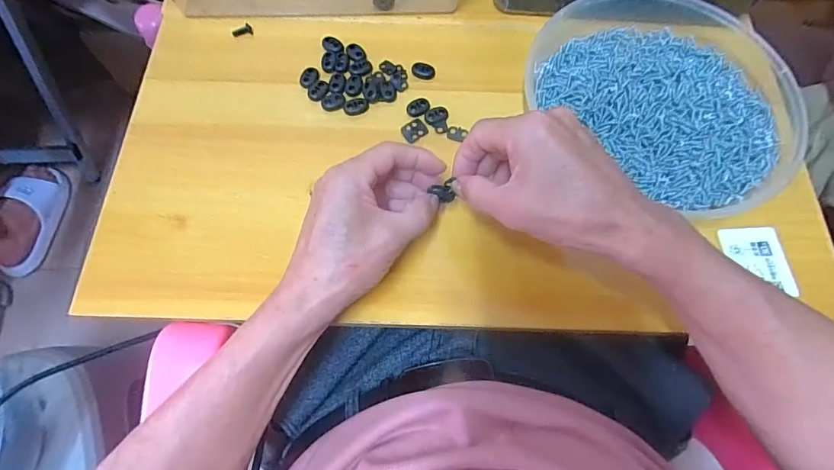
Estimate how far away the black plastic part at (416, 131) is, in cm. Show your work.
Opposite edges: (404, 138), (425, 124)
True span ≈ 2.3 cm
Span in pixels = √((425 − 404)² + (138 − 124)²) = 25 px
Focal length ≈ 440 px
Depth = focal length × true span / span in pixels = 440 × 2.3 / 25 = 40.5 cm
